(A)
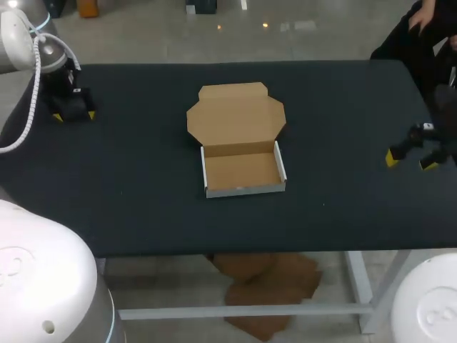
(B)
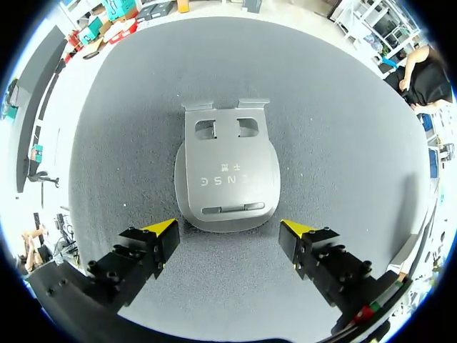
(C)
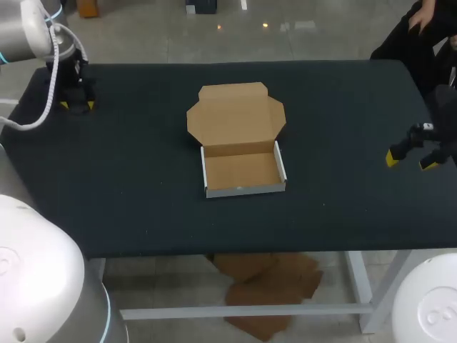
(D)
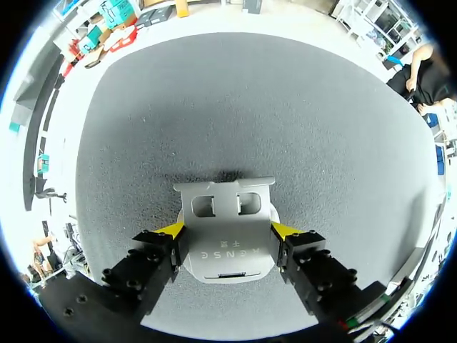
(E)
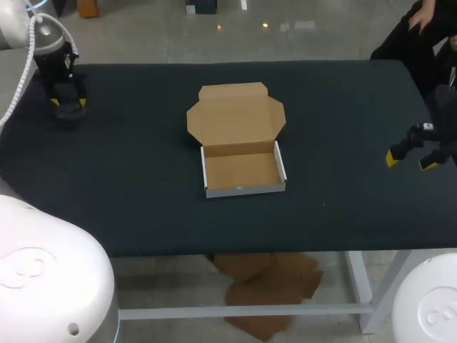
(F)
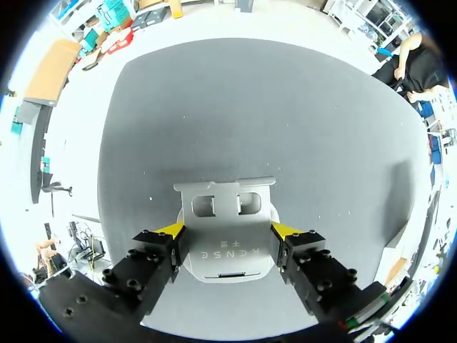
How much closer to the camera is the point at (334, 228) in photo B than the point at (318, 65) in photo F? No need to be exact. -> 6 cm
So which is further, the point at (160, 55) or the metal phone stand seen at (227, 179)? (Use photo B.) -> the point at (160, 55)
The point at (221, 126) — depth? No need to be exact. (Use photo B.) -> 10 cm
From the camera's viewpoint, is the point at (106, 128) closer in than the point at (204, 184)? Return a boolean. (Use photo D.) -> false
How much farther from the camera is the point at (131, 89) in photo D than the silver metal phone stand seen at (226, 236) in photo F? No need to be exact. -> 3 cm
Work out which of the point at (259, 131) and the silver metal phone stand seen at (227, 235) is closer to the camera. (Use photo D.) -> the silver metal phone stand seen at (227, 235)
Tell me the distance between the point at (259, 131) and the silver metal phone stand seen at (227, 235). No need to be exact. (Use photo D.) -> 8 cm
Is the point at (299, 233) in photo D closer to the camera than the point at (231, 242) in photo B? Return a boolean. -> true
